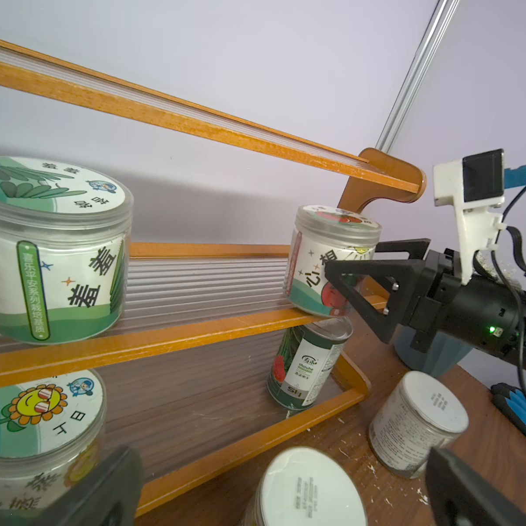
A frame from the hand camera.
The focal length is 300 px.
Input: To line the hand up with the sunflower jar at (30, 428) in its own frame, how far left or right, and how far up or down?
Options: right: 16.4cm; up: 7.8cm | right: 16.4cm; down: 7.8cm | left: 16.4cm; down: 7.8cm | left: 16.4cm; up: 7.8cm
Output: left: 16.4cm; down: 7.8cm
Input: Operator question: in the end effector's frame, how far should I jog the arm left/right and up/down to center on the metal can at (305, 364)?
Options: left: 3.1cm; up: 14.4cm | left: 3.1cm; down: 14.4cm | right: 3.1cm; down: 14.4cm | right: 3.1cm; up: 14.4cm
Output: right: 3.1cm; down: 14.4cm
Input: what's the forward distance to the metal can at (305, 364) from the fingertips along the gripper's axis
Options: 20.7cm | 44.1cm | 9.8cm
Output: 20.7cm
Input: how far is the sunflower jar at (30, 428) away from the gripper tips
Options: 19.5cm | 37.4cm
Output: 19.5cm
